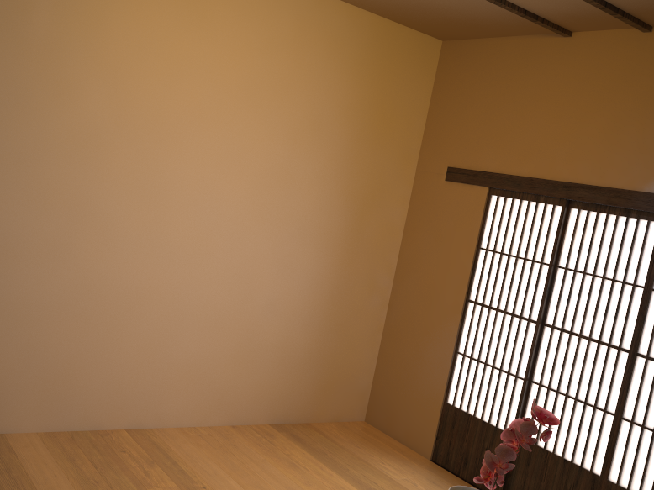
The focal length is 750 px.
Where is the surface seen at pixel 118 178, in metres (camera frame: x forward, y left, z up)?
(4.53, 1.25, 0.40)

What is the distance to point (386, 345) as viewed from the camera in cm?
587

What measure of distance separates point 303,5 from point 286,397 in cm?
278

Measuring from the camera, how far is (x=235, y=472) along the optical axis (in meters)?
4.46

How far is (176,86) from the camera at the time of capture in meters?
4.63

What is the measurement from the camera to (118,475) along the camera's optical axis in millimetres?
4129

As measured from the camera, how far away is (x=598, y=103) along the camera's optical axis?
14.9ft

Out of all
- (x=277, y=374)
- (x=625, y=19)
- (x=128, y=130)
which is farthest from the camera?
(x=277, y=374)

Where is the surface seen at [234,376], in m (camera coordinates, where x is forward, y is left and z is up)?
(5.22, 0.65, -0.92)

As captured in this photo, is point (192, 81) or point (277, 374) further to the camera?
point (277, 374)

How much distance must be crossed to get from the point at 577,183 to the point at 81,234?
3019mm

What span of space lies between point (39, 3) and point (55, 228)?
124 cm

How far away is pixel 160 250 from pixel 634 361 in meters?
2.93

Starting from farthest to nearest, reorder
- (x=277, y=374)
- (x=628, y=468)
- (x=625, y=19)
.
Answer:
1. (x=628, y=468)
2. (x=277, y=374)
3. (x=625, y=19)

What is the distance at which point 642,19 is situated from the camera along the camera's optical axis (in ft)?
13.8

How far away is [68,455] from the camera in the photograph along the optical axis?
4.27 m

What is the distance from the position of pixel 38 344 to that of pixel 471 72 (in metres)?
3.47

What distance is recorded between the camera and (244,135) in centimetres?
495

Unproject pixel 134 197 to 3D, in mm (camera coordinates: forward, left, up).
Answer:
(4607, 1172, 287)

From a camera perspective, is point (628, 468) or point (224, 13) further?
point (628, 468)

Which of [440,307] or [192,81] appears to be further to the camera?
[440,307]

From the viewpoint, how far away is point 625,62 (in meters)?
4.41

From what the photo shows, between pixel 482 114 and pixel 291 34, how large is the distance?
4.81 ft
